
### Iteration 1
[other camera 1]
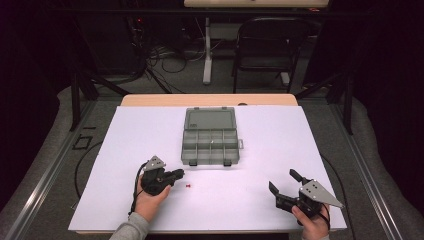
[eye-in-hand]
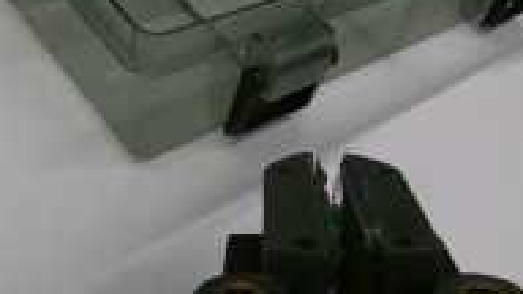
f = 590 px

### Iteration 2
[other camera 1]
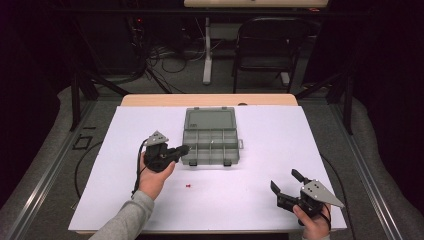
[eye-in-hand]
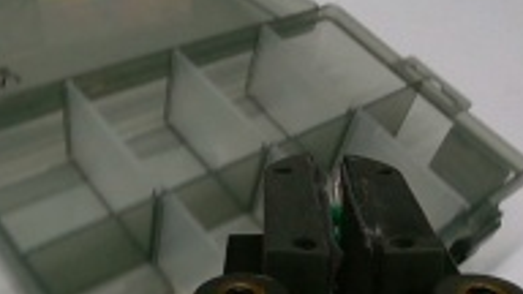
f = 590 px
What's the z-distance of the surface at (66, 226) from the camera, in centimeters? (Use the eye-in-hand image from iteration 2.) About 23.0 cm
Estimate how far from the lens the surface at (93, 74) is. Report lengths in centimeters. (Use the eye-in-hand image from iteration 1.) About 14.7 cm
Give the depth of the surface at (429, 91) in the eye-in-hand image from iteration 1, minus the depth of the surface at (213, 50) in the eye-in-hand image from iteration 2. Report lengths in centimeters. -8.2 cm
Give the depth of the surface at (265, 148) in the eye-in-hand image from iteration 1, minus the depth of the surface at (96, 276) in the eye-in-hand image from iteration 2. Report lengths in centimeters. -4.7 cm
